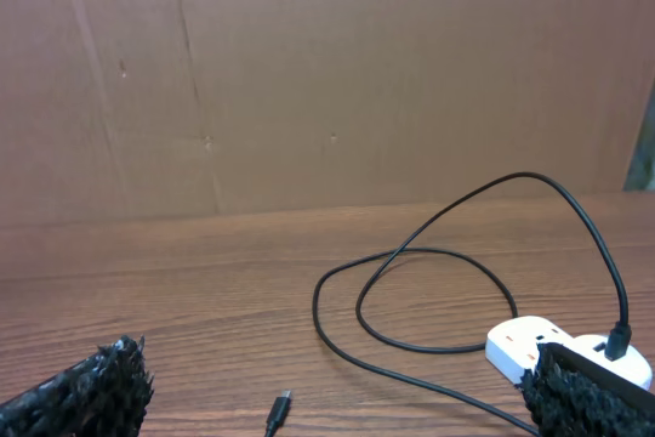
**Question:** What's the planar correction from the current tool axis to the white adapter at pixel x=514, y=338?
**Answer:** 13.9 cm to the right, 15.5 cm down.

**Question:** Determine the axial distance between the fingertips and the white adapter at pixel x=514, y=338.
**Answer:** 18.3 cm.

